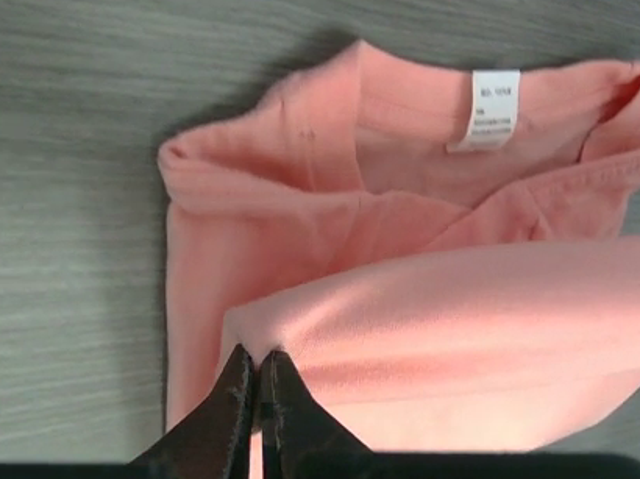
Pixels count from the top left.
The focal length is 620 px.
Query: Please report the distance between the lens and the label located at [490, 108]. Use metres. Leave out the unit.
Result: 0.255
Query: Tell me how far into the scene point [353, 278] sits, measured from the camera. Use metres. Leave out the unit.
Result: 0.167
Query: Less than 0.44 m from the camera: is that where point [47, 166] is? Reply YES or NO.
Result: YES
Query: What's the length of the vector from the label located at [490, 108] to point [492, 184] (metres)? Leave out the unit.
Result: 0.042
Query: Distance of point [497, 170] from the lens (metres)? Leave out the unit.
Result: 0.283
Query: How far is point [551, 283] from where the picture was taken (metres)? Leave out the unit.
Result: 0.190
Query: Depth of point [492, 184] from the viewer (metres)? Leave out the unit.
Result: 0.284
